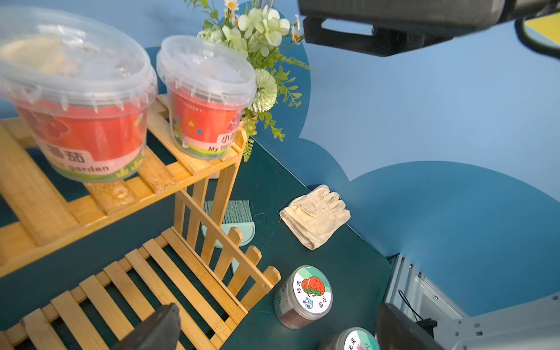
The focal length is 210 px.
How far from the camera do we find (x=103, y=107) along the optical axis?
10.0 cm

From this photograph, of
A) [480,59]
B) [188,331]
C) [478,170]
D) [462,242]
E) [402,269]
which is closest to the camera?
[188,331]

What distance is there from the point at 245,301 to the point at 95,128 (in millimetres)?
320

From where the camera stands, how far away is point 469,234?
1.679ft

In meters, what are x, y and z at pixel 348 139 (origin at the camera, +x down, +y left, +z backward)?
(-0.090, -0.191, -0.588)

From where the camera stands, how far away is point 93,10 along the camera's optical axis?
1.183 ft

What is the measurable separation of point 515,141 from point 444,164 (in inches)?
4.51

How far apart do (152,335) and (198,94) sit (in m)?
0.12

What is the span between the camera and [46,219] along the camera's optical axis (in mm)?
108

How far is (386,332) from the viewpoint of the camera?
0.265ft

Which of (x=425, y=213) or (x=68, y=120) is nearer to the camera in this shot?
(x=68, y=120)

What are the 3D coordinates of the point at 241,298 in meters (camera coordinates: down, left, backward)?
(0.215, 0.072, -0.370)

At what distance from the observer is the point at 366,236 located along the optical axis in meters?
0.66

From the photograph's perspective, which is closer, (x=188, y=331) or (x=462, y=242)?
(x=188, y=331)

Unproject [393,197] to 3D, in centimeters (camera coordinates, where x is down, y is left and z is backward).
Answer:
(6.2, -31.5, -57.9)

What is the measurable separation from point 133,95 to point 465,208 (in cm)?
66.0

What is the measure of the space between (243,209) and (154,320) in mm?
426

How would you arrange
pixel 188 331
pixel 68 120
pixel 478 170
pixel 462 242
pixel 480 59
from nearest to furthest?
pixel 68 120 < pixel 188 331 < pixel 480 59 < pixel 478 170 < pixel 462 242

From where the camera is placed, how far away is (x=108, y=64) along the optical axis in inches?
4.38

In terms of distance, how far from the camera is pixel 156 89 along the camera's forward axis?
12.6 cm

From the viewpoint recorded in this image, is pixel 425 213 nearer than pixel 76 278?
No

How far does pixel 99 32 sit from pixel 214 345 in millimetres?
360

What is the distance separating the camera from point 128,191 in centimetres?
13.7
